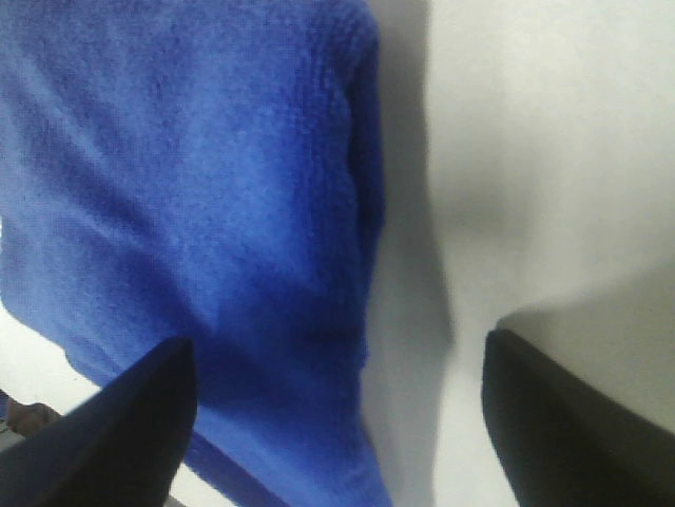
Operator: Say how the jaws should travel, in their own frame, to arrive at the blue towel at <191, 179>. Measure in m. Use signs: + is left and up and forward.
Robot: (0.033, 0.042, 0.015)
